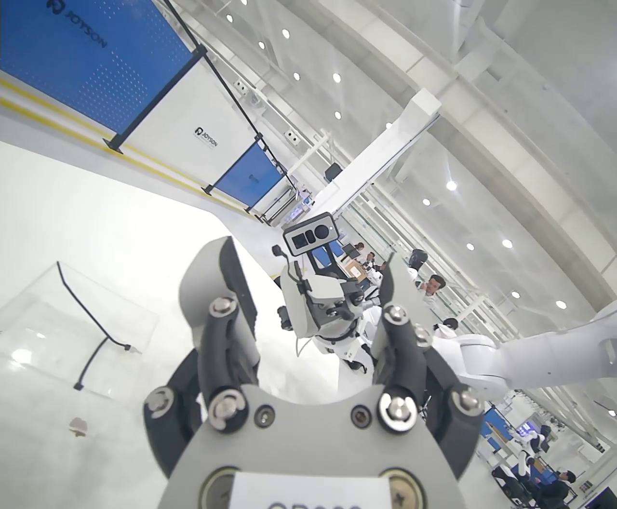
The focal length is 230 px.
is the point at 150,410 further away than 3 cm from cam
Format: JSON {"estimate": true}
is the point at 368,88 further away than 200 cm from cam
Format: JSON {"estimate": true}
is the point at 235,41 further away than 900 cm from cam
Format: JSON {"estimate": false}
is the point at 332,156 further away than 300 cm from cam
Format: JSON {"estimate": true}
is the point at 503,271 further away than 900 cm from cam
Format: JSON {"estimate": false}
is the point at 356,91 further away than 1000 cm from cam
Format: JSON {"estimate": false}
